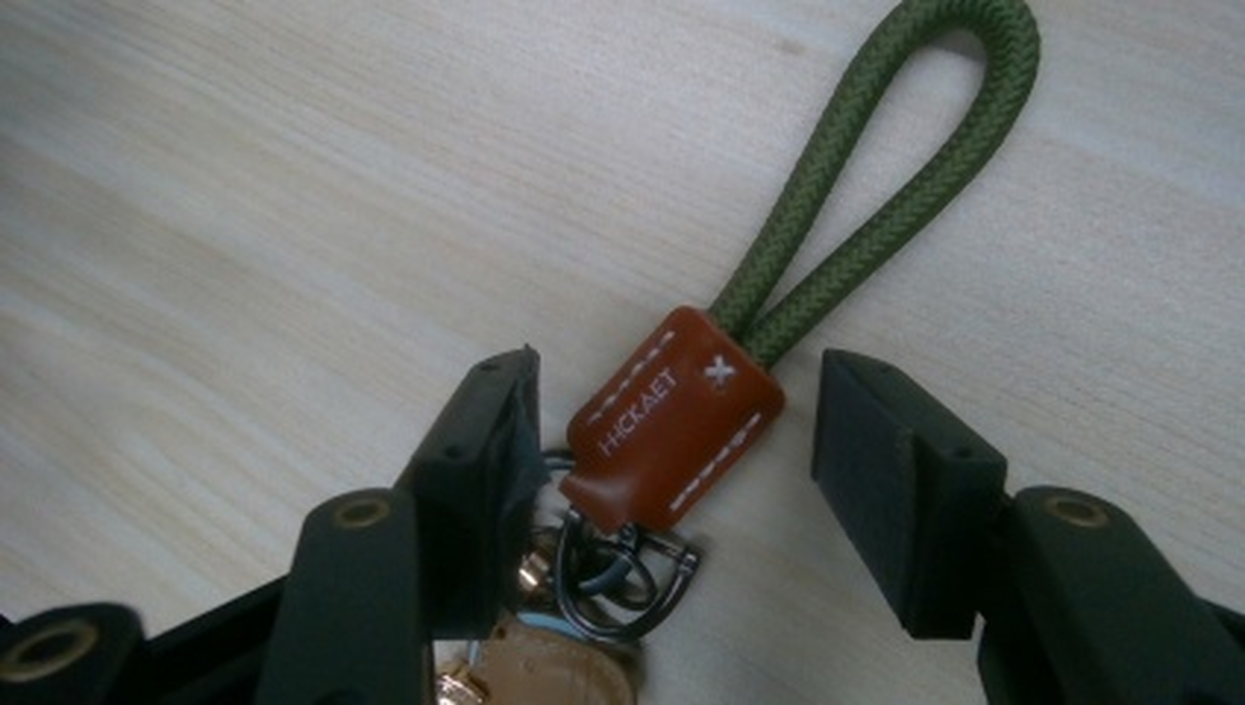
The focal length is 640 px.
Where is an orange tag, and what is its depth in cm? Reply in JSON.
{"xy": [685, 406], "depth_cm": 10.6}
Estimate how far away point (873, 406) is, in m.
0.076
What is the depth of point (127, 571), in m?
0.150
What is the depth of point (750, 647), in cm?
11.8
